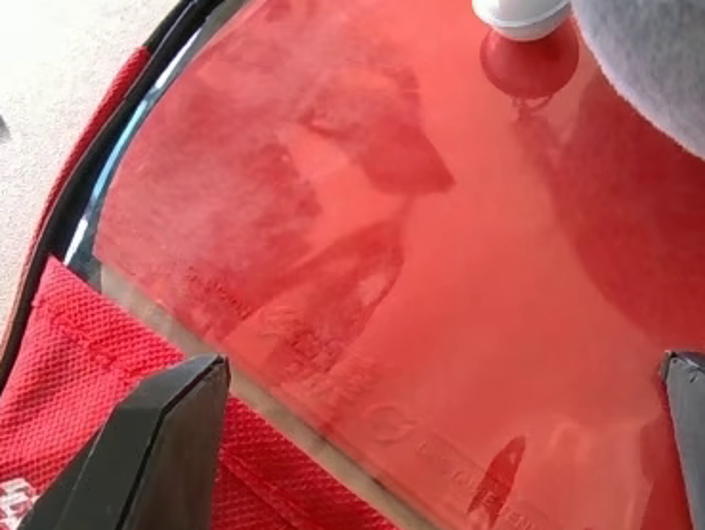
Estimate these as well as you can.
Is point <92, 94> out past 26cm from the camera?
1) Yes
2) No
2) No
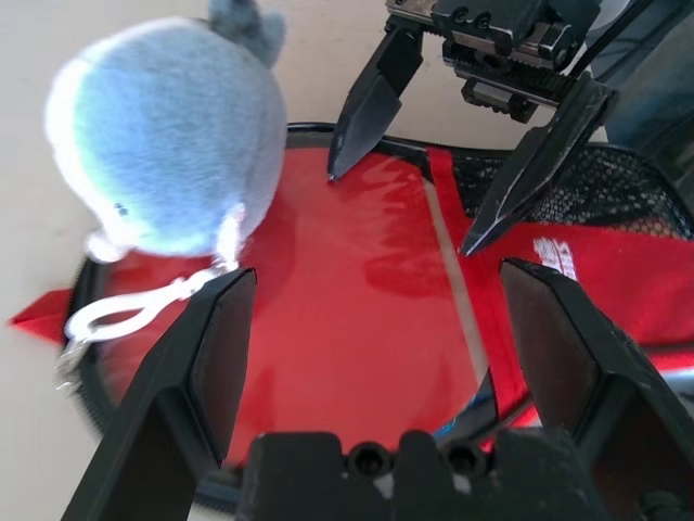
Is point <446, 226> out past 40cm from the camera?
1) Yes
2) No
2) No
